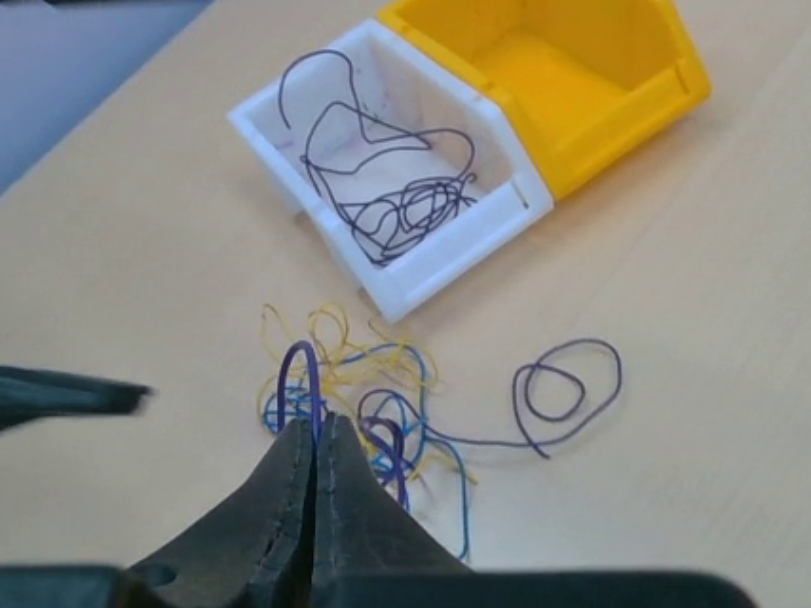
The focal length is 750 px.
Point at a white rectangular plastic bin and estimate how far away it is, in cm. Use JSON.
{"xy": [405, 90], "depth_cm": 50.3}
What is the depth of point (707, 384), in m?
0.379
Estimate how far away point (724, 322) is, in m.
0.394
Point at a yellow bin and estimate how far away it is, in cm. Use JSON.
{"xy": [578, 46], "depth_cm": 52.0}
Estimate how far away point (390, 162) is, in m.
0.535
